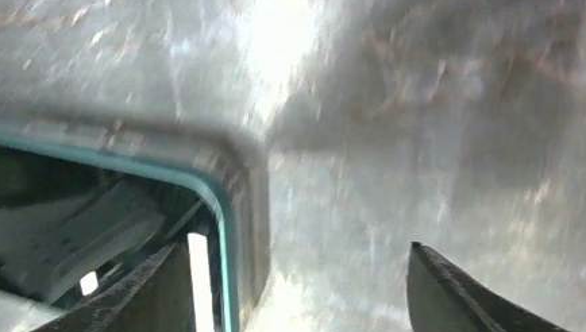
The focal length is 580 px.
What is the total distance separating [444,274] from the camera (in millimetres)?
116

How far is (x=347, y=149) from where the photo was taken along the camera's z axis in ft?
0.546

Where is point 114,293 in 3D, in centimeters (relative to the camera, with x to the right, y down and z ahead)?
(-3.3, 2.4, 10.8)

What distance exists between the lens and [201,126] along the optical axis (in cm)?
17.7

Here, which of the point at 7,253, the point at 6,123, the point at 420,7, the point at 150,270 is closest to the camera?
the point at 150,270

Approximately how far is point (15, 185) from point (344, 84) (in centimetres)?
12.0

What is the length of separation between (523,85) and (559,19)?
0.057 feet

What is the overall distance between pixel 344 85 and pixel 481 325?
8.4 centimetres

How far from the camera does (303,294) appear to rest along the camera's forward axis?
0.644ft

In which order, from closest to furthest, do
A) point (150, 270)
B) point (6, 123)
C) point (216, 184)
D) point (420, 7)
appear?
point (150, 270), point (420, 7), point (216, 184), point (6, 123)

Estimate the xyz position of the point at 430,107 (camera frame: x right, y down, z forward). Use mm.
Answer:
(36, -15, 153)

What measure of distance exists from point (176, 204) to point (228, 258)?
0.077 ft

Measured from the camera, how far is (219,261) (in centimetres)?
18.3

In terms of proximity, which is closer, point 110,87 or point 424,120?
point 424,120

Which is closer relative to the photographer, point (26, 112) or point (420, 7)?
point (420, 7)

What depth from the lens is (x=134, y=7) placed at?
16.6 centimetres

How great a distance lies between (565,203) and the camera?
15.4cm

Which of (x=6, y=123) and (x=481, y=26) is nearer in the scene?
(x=481, y=26)

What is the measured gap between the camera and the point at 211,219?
177 mm

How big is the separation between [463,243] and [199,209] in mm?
80

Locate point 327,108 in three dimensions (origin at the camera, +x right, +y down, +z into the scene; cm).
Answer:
(1.0, -1.6, 16.2)

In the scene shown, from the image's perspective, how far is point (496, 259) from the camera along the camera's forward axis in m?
0.168

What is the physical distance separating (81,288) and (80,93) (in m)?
0.074
